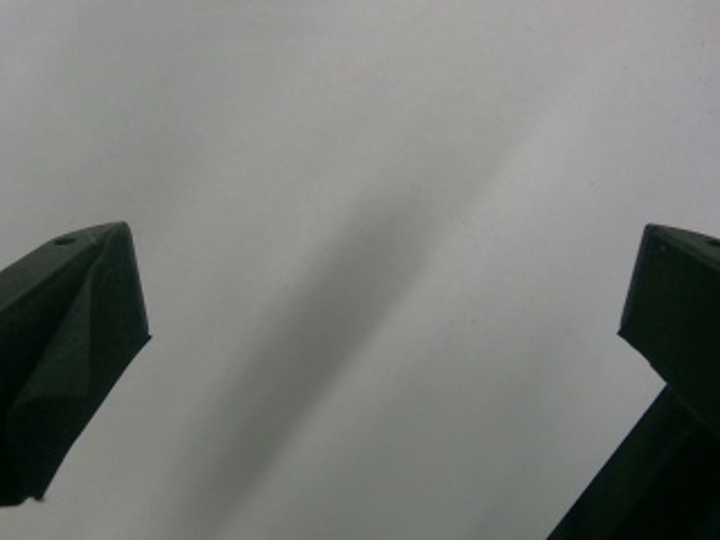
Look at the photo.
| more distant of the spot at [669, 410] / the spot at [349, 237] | The spot at [669, 410] |
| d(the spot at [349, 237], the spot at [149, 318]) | 7.0 cm |
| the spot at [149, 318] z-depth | 15.7 cm |
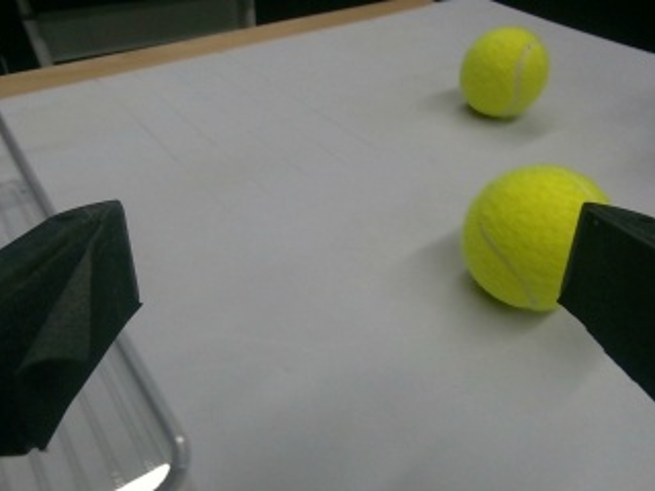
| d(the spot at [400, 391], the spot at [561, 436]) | 6.3 cm |
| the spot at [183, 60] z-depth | 42.3 cm |
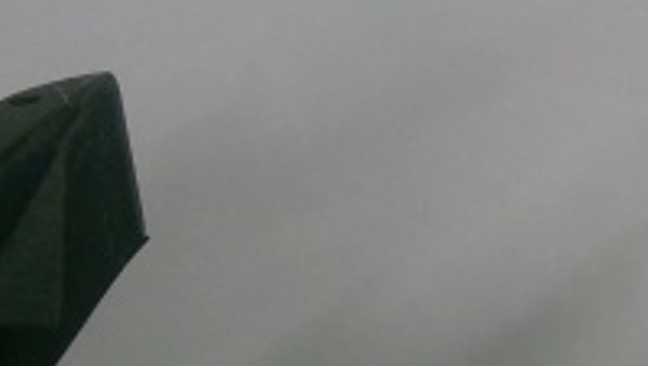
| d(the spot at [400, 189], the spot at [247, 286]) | 3.6 cm |
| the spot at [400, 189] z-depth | 14.7 cm |
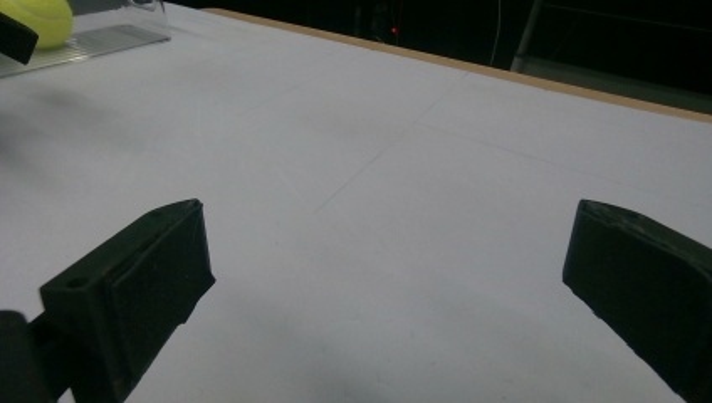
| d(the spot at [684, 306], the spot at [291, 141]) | 22.9 cm |
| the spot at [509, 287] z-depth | 16.7 cm |
